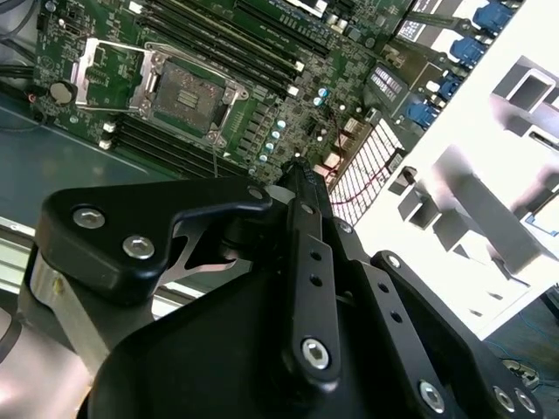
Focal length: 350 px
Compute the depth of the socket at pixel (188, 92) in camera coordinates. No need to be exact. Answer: 33 centimeters
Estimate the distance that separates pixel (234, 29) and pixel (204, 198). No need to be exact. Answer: 25 centimeters
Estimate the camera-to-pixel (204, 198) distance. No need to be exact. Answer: 10 centimeters
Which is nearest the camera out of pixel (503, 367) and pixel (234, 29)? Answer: pixel (503, 367)
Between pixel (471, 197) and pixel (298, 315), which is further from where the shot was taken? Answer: pixel (471, 197)
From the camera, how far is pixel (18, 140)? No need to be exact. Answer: 32 centimeters
